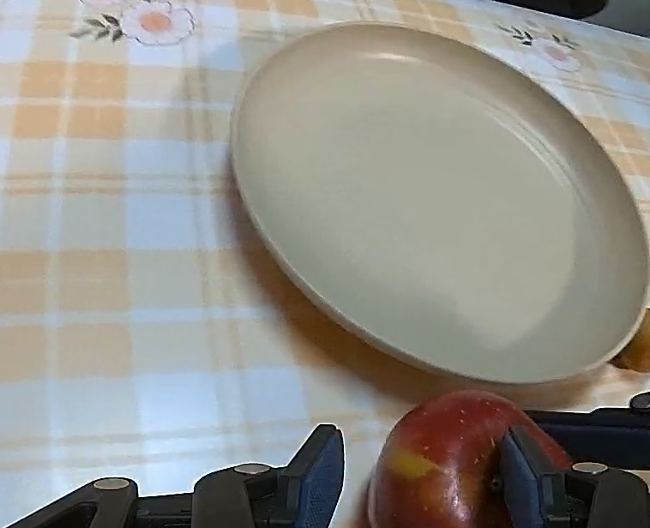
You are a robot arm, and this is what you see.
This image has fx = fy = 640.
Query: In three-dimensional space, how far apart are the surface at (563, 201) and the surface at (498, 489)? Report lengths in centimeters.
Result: Approx. 20.8 cm.
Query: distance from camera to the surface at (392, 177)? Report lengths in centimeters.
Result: Approx. 28.1 cm.
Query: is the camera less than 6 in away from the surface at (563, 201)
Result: No.
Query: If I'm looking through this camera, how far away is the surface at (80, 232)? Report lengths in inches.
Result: Approx. 8.9 in.
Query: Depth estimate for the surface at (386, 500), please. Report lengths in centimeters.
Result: Approx. 14.7 cm.
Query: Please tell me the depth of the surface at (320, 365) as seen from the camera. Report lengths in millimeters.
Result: Approx. 225 mm.
